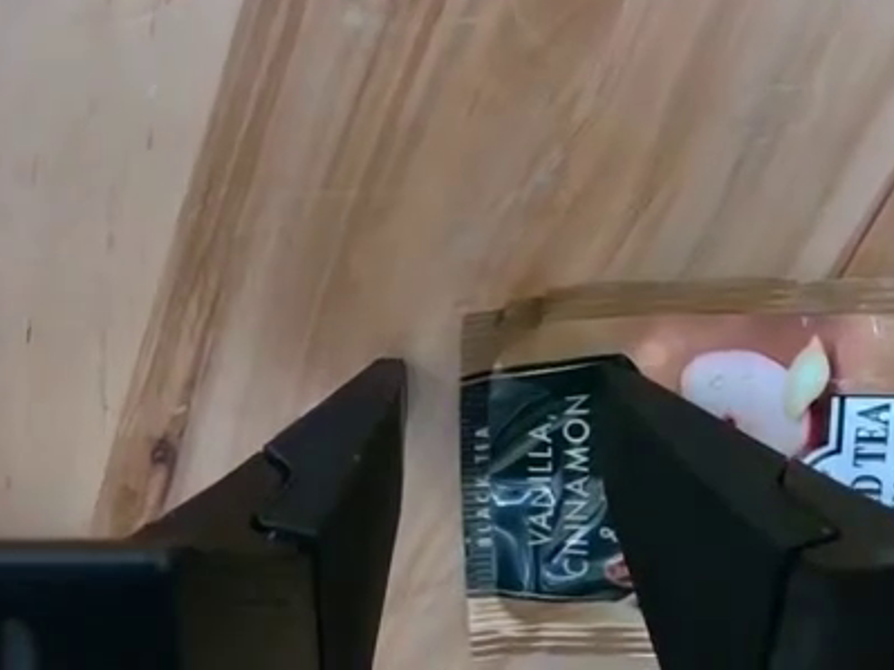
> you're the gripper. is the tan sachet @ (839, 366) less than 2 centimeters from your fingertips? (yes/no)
No
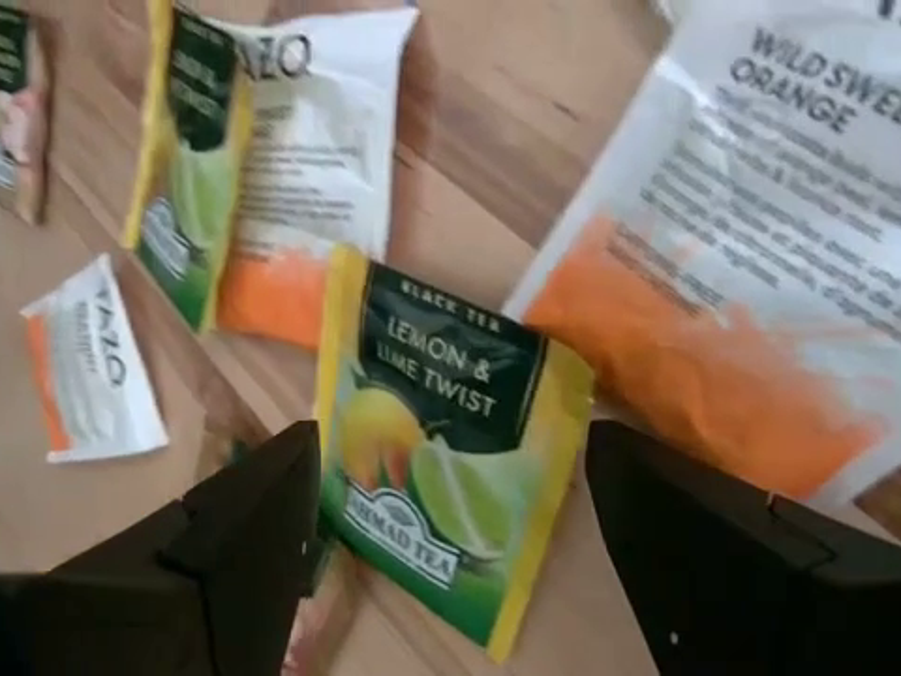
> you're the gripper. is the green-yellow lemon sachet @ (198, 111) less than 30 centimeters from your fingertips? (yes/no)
Yes
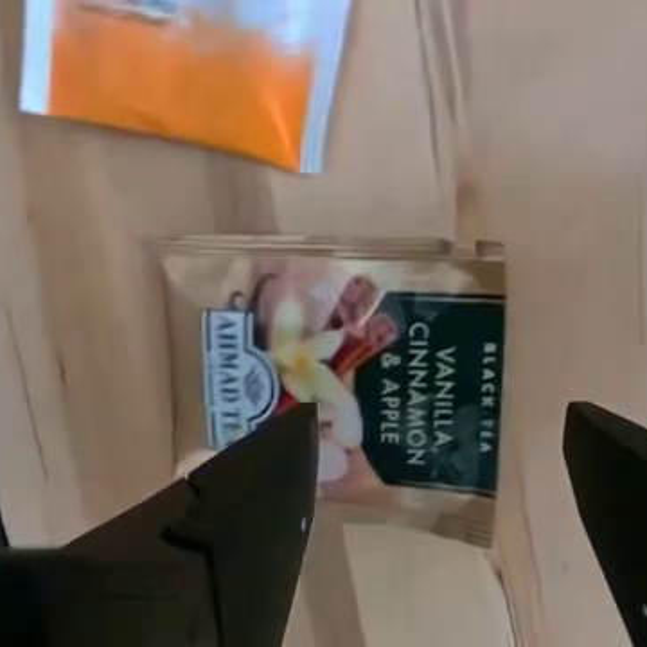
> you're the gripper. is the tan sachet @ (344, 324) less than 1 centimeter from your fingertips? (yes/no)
No
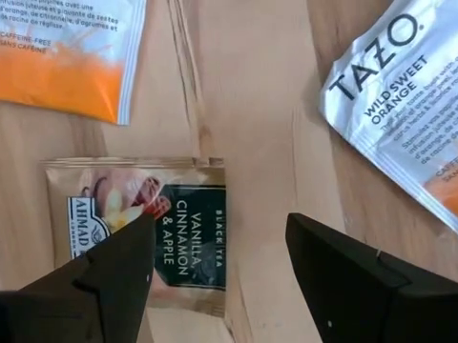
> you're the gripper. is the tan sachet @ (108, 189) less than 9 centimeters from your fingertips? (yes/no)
Yes
